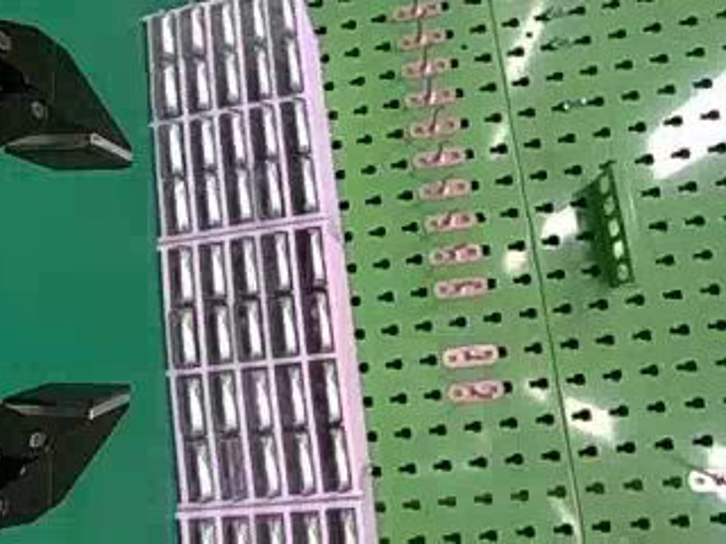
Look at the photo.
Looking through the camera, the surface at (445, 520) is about 69 centimeters away.
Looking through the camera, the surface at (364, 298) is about 74 centimeters away.
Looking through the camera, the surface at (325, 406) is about 58 centimeters away.
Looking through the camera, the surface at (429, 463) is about 71 centimeters away.
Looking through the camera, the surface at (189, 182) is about 63 centimeters away.
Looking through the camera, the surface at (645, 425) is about 68 centimeters away.
